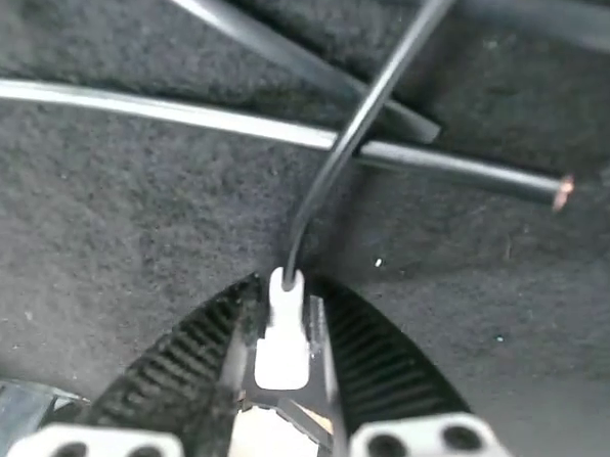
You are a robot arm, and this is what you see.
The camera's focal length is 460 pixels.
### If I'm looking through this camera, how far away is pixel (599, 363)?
around 127 mm

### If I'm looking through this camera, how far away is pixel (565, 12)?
around 64 mm

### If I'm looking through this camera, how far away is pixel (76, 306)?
around 171 mm

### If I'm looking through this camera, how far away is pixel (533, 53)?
around 69 mm

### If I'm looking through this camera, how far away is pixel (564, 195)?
around 84 mm

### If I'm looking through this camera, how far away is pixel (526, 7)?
around 64 mm

